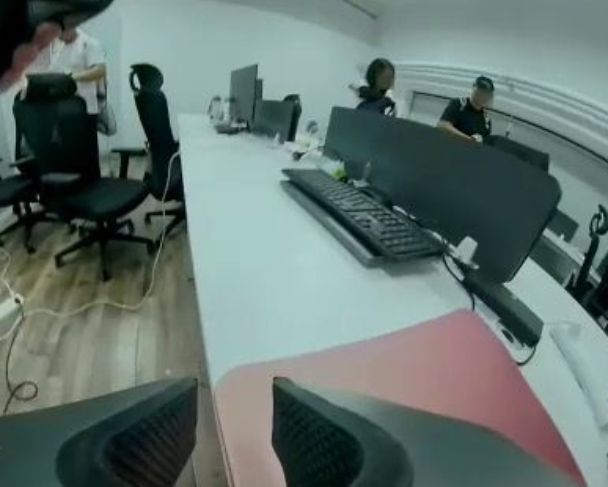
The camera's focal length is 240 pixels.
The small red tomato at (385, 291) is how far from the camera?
The camera can't see the small red tomato from here.
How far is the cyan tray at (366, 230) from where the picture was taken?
There isn't a cyan tray in this view.
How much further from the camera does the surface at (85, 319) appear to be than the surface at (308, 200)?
25.2 centimetres
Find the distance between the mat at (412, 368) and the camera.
25.3 centimetres
